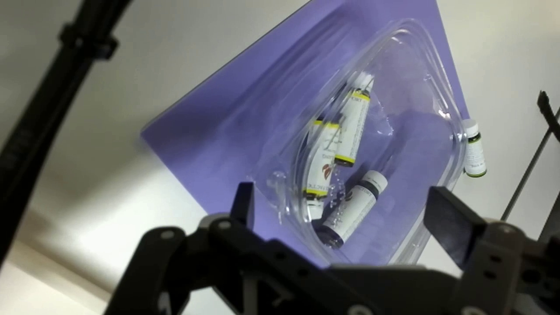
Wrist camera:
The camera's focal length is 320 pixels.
Operator: How long would a straight line from pixel (387, 110) to pixel (170, 192) be?
a) 11 centimetres
b) 23 centimetres
Robot: b)
Operator: Could you estimate how far pixel (285, 175) is from the camera?
a) 26 centimetres
b) 13 centimetres
Robot: a)
Operator: Determine the distance from pixel (53, 145) to pixel (400, 154).
a) 9 centimetres
b) 5 centimetres
c) 16 centimetres
d) 31 centimetres
Robot: d)
Operator: If I'm looking through this camera, how far away is pixel (283, 103)?
a) 26 centimetres
b) 39 centimetres
c) 61 centimetres
Robot: a)
Operator: Estimate how far from the lens pixel (387, 110) is.
a) 33 centimetres
b) 19 centimetres
Robot: a)
Operator: How far back is pixel (400, 154) relative to pixel (53, 145), as seen by the camera?
a) 17 centimetres
b) 28 centimetres
Robot: a)
Operator: Between pixel (285, 175) and pixel (238, 16), what's the distance?
a) 8 centimetres
b) 18 centimetres
c) 12 centimetres
d) 27 centimetres
Robot: c)
Operator: If I'm looking through this camera, how far away is pixel (238, 16)?
a) 35 centimetres
b) 86 centimetres
c) 55 centimetres
d) 23 centimetres
Robot: d)
